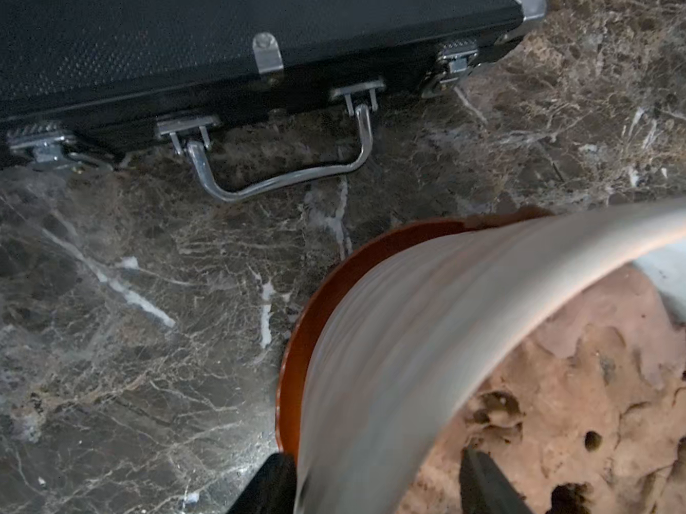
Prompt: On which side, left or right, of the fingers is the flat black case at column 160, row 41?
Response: Left, no doubt.

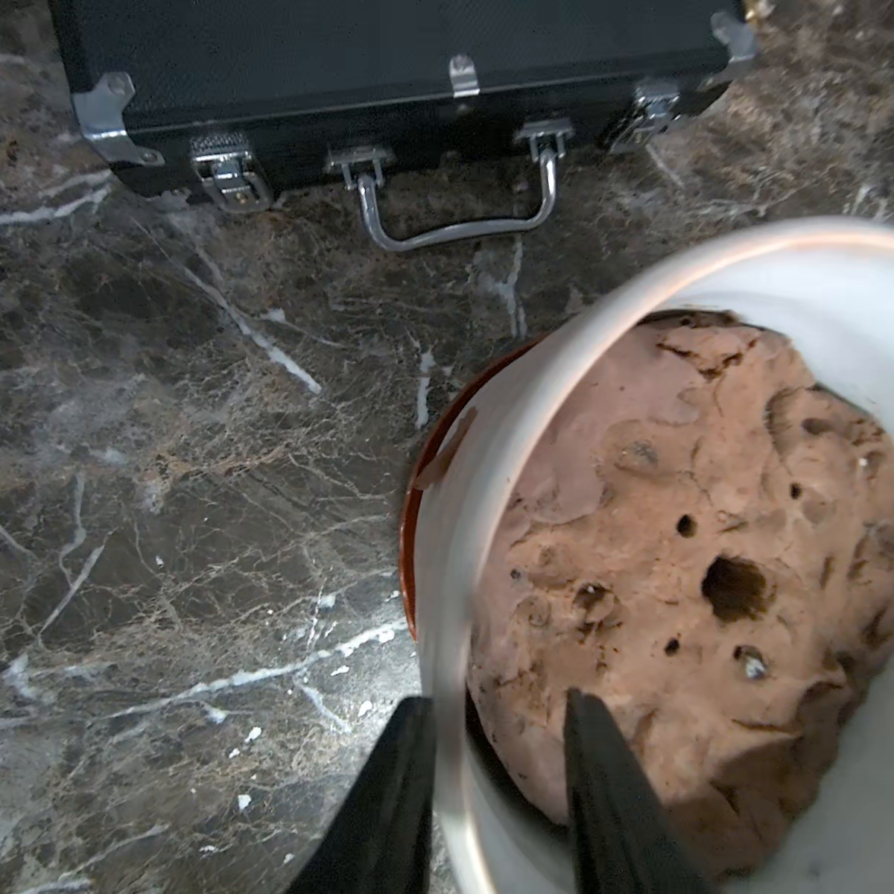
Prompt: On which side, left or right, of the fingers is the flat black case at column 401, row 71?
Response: Left, no doubt.

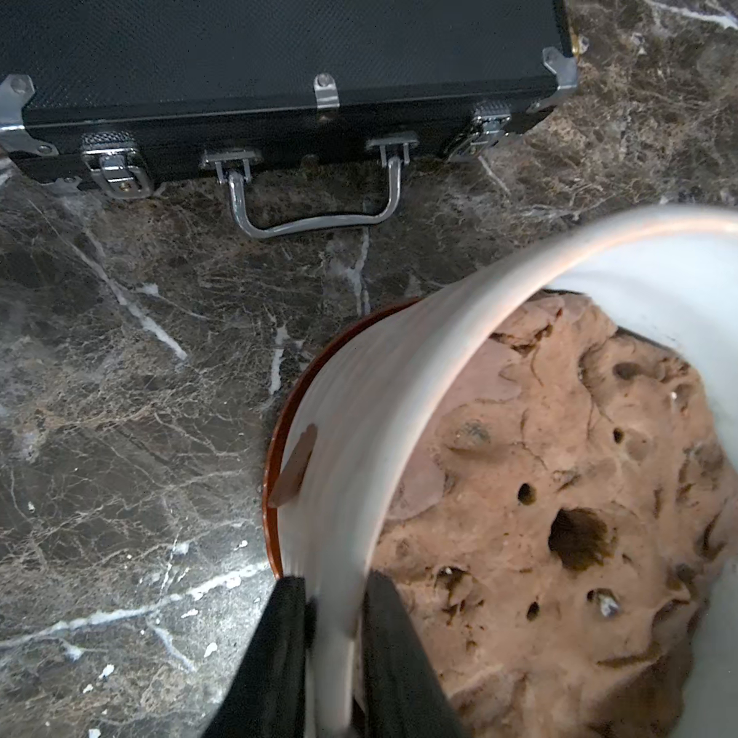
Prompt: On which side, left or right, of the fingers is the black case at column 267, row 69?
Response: Left, no doubt.

